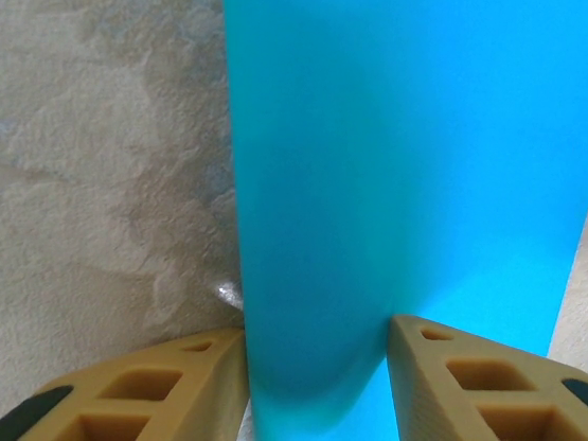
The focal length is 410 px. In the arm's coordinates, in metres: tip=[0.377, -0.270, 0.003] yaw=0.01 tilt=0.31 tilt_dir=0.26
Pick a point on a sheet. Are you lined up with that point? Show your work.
Sheet: pixel (396, 91)
Spot straight below the gripper: (310, 334)
Error right in the picture ≈ 0.015 m
Error up in the picture ≈ 0.054 m
Picture right, in the arm's axes = (cos(yaw), sin(yaw)) = (cos(0.01), sin(0.01)) = (1.000, 0.010)
Picture up, in the arm's axes = (-sin(yaw), cos(yaw)) = (-0.010, 1.000)
Move = error right · picture right + error up · picture up = 0.015 · (1.000, 0.010) + 0.054 · (-0.010, 1.000) = (0.014, 0.054) m
Goal = tip + move = (0.377, -0.270) + (0.014, 0.054) = (0.391, -0.216) m
Distance to move = √(0.014² + 0.054²) = 0.056 m
Lined up (within 0.02 m)? 0.056 ≥ 0.02, so no
